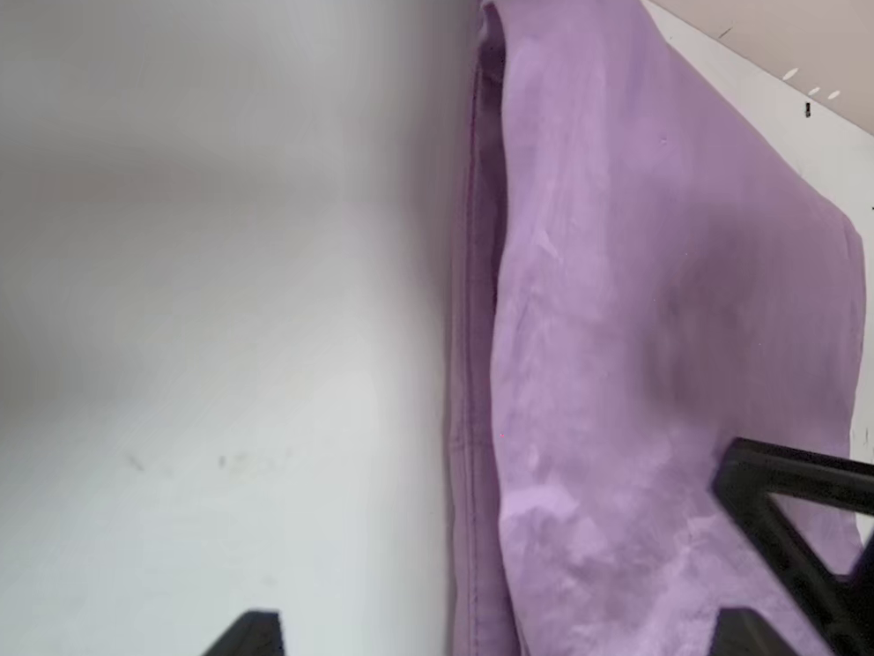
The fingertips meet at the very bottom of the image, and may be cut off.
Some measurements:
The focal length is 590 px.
Operator: How far across, left or right, is the lilac pants at pixel (625,284) from the jaws?
Robot: right 44 millimetres
Operator: how far forward must the claw go to be level with the lilac pants at pixel (625,284)
Robot: 127 millimetres
